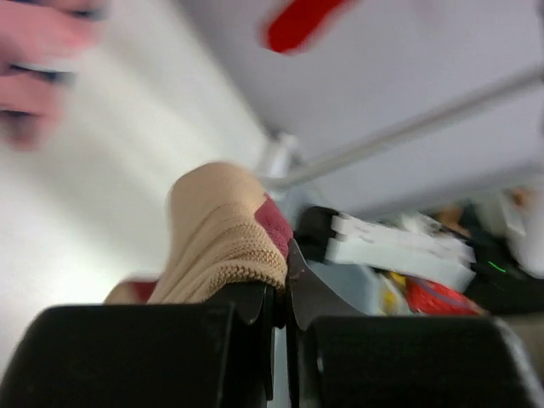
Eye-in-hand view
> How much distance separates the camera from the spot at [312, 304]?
7.8 centimetres.
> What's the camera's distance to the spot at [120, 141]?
40.4 centimetres.
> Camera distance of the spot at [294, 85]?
69.2 centimetres.
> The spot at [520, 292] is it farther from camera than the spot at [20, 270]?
Yes.
